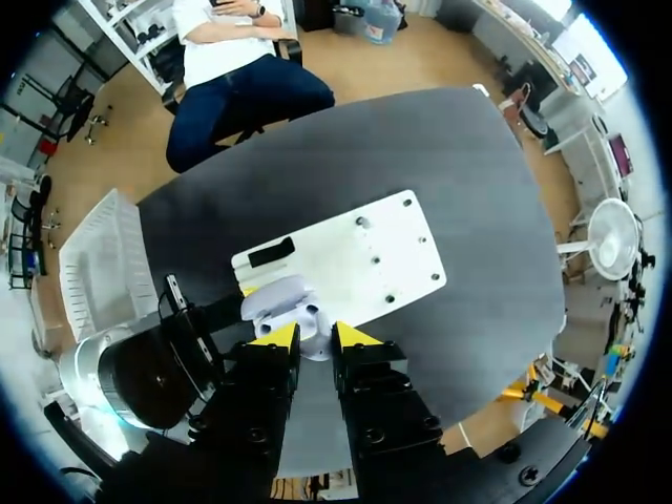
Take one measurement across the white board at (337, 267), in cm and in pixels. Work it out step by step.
Actual size ≈ 15.9 cm
Edges: (321, 222), (359, 324)
Size in pixels = √((359 − 321)² + (324 − 222)²) = 109 px
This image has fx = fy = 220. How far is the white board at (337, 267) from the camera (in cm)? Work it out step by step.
Depth = focal length × actual size / size in pixels = 220 × 15.9 / 109 = 32.1 cm
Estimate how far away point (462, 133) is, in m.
0.343
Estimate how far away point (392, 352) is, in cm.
8.2
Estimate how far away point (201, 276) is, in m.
0.320
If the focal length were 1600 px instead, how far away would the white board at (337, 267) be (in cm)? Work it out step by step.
Depth = focal length × actual size / size in pixels = 1600 × 15.9 / 109 = 233.4 cm
